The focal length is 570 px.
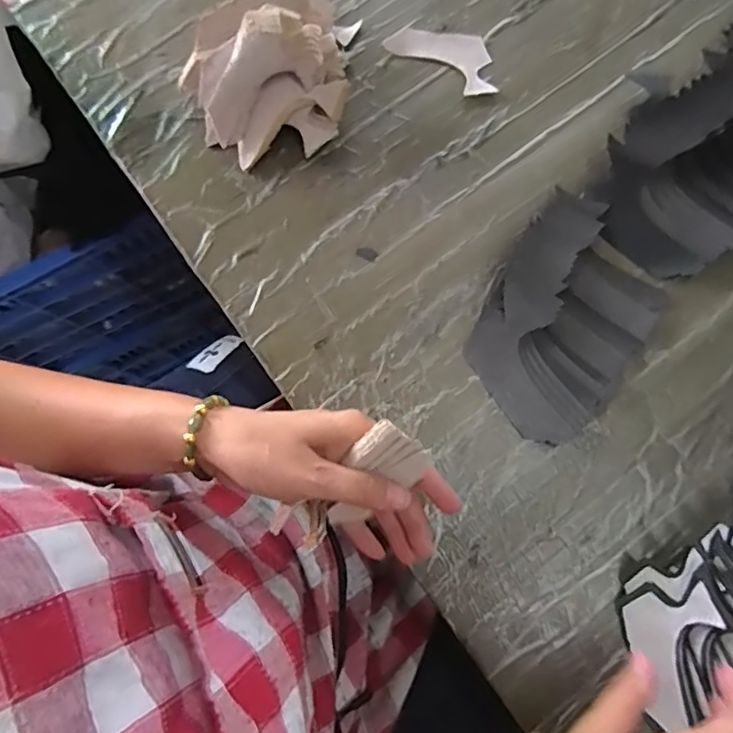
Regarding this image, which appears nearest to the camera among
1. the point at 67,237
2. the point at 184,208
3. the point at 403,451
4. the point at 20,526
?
the point at 20,526

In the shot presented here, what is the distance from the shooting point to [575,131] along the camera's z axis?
446 mm

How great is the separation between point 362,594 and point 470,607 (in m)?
0.101

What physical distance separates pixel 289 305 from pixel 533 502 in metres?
0.226

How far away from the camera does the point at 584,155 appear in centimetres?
44.2

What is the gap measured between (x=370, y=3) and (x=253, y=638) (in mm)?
480

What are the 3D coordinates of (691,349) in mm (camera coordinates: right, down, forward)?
(243, -13, 420)

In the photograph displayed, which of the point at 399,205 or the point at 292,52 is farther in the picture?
the point at 399,205

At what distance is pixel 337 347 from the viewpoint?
418mm

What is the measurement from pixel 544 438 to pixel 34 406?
0.327 metres

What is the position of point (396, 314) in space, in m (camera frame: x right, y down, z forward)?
(0.022, -0.039, 0.423)

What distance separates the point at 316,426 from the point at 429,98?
0.963 feet

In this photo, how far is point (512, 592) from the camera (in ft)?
1.276

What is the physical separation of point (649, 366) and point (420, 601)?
261mm

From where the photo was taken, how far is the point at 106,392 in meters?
0.344

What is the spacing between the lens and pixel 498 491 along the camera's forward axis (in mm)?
401

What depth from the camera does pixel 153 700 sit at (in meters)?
0.232

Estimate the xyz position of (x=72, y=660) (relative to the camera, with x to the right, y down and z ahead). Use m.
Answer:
(-0.103, 0.103, 0.206)

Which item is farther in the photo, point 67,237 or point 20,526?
point 67,237

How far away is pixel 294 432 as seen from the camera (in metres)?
0.320

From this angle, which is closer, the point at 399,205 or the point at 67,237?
the point at 399,205

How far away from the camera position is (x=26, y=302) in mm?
692

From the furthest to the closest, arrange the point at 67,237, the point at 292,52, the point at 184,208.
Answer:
1. the point at 67,237
2. the point at 184,208
3. the point at 292,52
